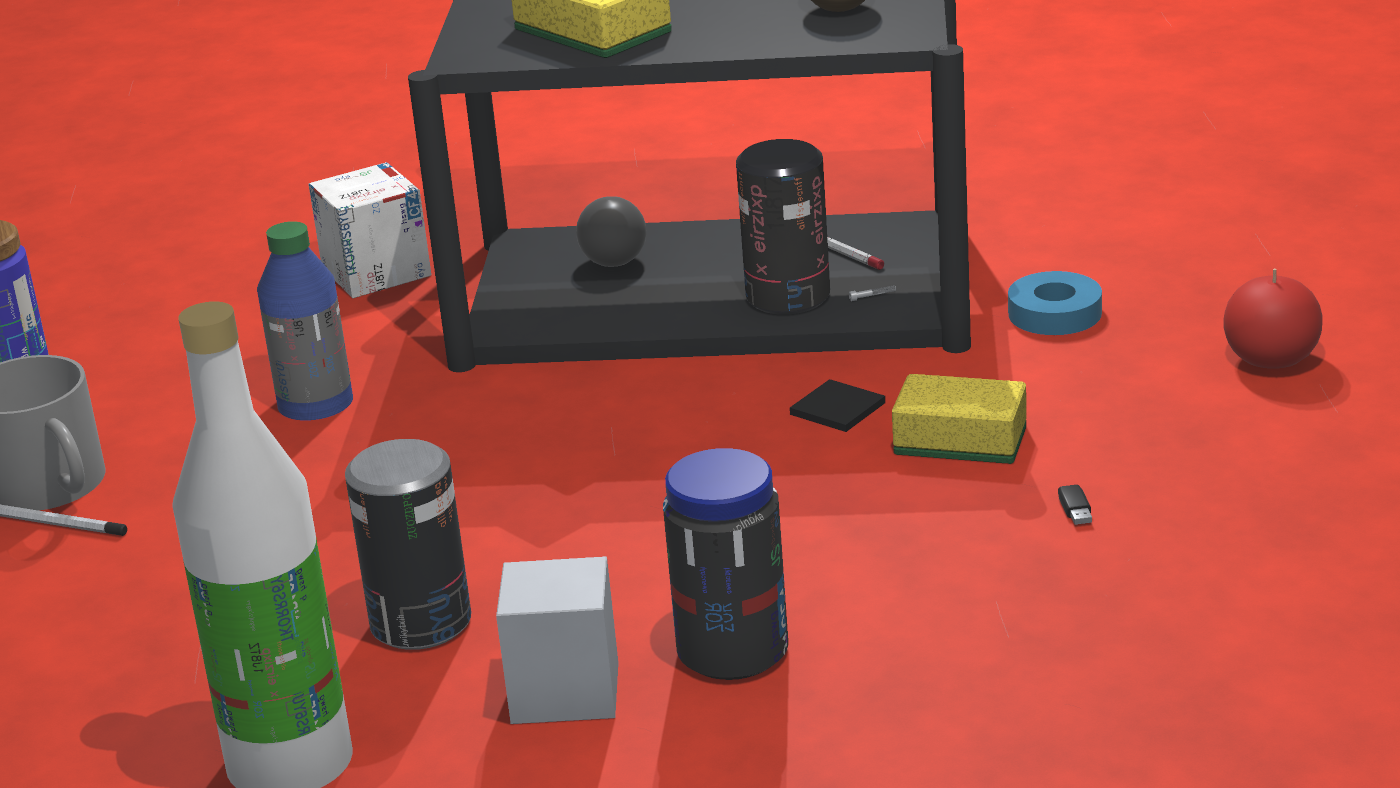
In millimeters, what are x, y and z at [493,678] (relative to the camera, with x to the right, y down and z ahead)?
(-129, 178, 1593)

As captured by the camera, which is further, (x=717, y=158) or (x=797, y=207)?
(x=717, y=158)

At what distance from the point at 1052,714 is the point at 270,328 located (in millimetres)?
681

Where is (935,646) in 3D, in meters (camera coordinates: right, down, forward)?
(0.147, 0.157, 1.588)

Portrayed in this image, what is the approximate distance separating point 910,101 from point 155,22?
2.808ft

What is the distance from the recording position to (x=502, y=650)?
152.2 centimetres

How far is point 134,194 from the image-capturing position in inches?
90.81

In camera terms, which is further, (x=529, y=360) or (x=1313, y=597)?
(x=529, y=360)

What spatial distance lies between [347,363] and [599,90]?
61.5 centimetres

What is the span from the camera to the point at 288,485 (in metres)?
1.429

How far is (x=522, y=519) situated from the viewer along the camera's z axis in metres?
1.759

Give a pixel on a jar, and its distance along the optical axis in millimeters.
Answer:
(725, 563), 1525 millimeters

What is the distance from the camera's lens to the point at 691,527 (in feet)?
4.986

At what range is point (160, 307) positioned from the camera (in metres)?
2.096

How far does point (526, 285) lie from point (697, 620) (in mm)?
561

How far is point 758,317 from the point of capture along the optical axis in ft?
6.450

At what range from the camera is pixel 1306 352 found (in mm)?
1843
